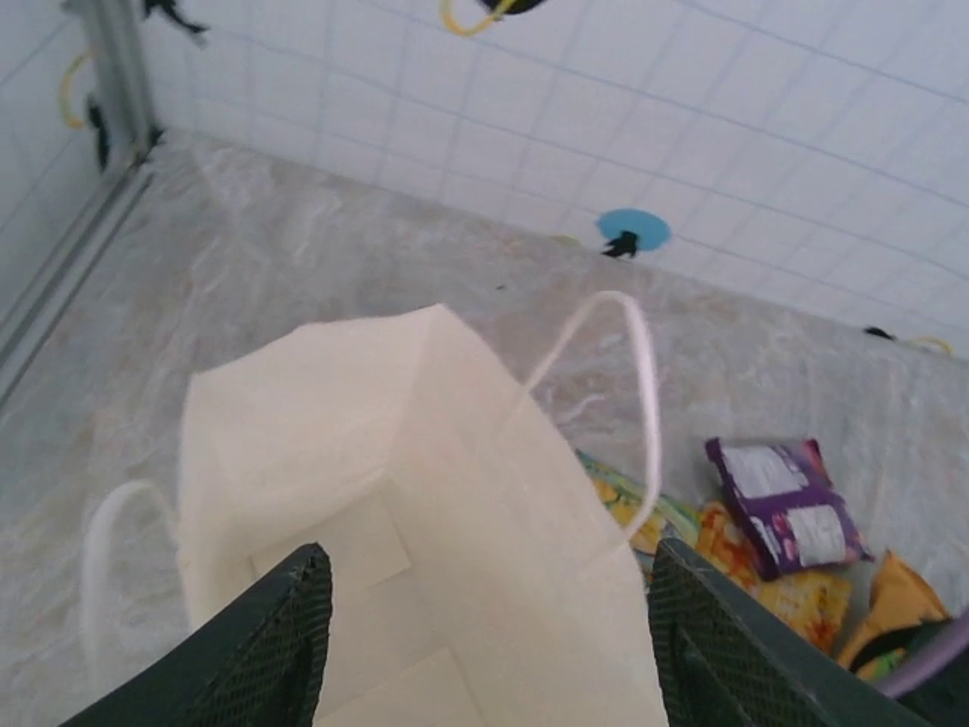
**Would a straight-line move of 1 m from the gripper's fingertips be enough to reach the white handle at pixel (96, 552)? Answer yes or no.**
Yes

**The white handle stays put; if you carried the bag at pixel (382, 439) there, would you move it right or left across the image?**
Left

